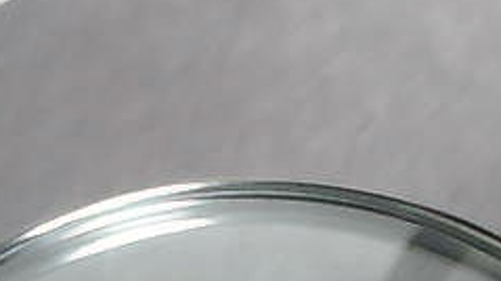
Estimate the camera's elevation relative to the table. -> roughly 36.7 cm
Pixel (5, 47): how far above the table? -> roughly 0.0 cm
